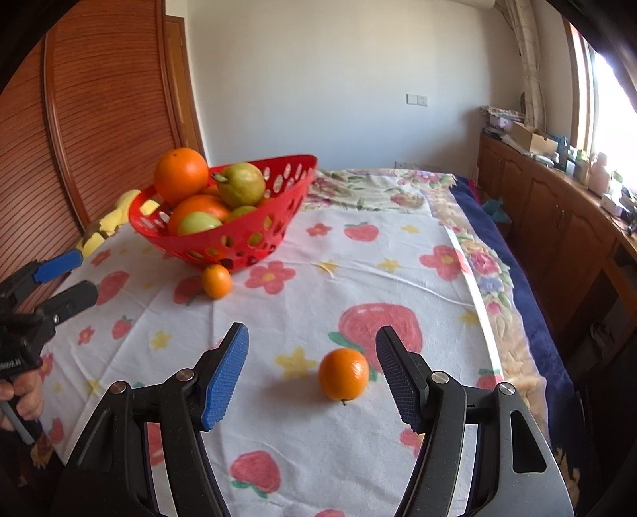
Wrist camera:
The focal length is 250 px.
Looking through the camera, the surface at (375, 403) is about 0.15 metres away.
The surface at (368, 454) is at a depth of 0.12 metres.
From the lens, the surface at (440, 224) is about 0.33 metres away.
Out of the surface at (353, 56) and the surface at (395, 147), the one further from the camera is the surface at (395, 147).
